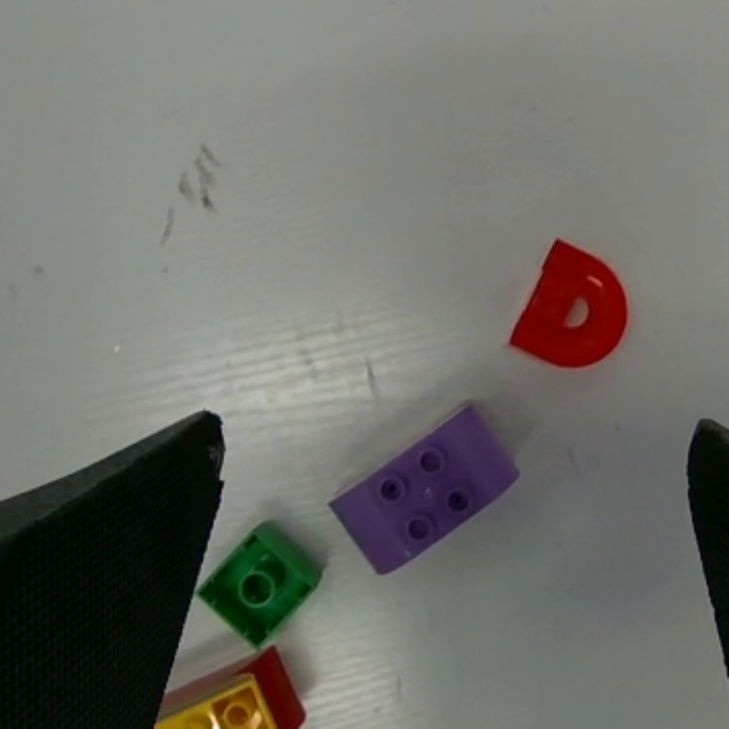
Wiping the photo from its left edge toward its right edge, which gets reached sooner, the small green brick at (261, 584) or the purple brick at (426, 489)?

the small green brick

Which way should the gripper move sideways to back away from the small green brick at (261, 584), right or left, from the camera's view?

right

